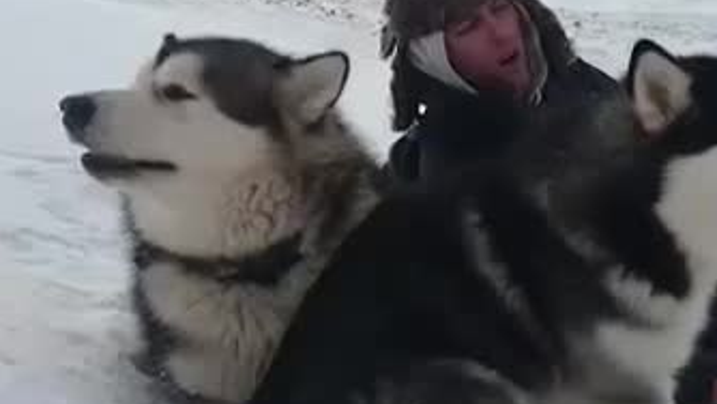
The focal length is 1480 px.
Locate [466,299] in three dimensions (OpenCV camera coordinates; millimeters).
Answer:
(193, 174, 2636)

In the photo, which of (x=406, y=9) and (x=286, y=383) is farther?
(x=406, y=9)

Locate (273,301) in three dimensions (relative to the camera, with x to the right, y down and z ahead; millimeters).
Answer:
(-160, 189, 2840)

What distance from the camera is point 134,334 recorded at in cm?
306

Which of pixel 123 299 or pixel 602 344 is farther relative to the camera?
pixel 123 299

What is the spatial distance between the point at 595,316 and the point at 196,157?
793 mm

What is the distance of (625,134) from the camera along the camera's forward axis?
9.00 ft

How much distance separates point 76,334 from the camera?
311 centimetres

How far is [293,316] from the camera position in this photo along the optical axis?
273 cm

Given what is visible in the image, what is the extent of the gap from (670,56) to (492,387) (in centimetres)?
67

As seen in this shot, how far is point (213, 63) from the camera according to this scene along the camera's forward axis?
2.91 meters

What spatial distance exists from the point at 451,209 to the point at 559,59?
823 mm

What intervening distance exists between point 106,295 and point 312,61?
3.22 feet

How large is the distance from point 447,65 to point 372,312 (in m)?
0.87

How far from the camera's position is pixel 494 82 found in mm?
3257

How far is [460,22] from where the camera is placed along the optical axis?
3236mm

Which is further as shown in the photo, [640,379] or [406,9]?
[406,9]

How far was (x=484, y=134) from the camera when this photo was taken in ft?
10.5

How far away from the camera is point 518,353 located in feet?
8.70

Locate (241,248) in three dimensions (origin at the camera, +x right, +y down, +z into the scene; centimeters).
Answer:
(-22, 9, 282)

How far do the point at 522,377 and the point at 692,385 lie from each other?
2.14 feet
